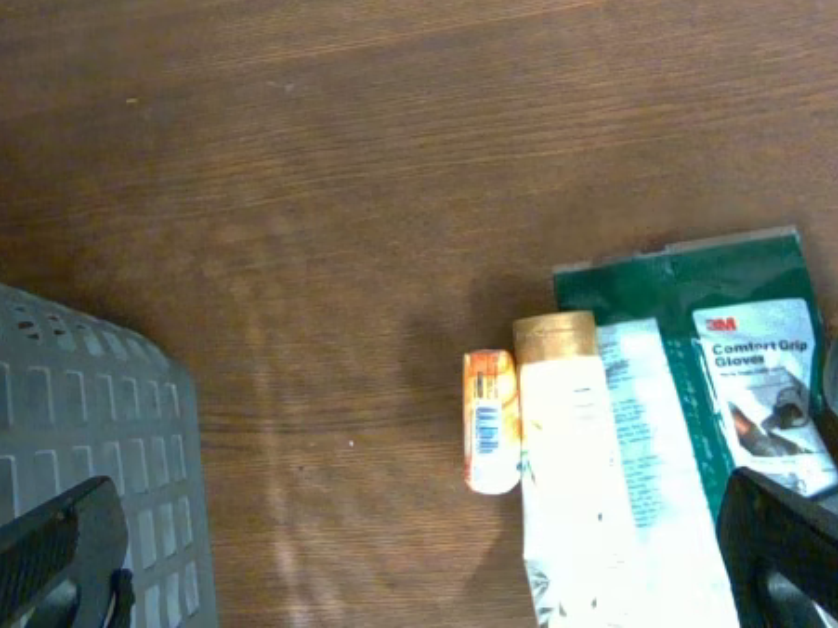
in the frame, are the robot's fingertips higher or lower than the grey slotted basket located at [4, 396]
lower
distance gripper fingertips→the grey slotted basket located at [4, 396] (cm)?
20.5
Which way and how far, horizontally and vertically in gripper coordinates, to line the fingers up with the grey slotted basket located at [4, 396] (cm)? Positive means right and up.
-15.8, -6.2
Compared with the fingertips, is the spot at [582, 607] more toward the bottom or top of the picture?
bottom
